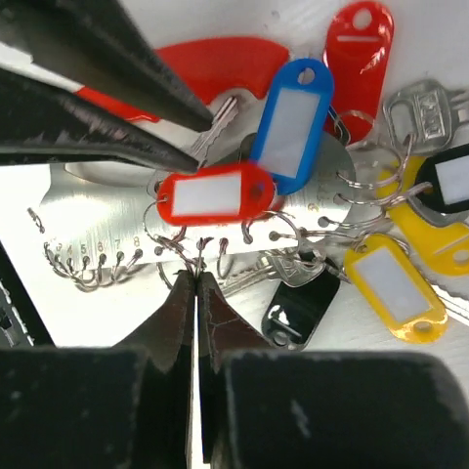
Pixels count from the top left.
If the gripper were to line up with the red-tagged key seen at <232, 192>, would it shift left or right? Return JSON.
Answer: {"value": "right"}
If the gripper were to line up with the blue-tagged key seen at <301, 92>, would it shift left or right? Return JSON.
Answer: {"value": "right"}
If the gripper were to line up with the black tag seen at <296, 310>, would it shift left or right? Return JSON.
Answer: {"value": "right"}
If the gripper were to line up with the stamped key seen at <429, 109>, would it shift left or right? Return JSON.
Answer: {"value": "right"}
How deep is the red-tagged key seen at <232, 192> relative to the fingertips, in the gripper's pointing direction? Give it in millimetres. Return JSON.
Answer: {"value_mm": 16}
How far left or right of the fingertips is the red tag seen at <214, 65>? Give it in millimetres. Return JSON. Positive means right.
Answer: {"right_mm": 7}
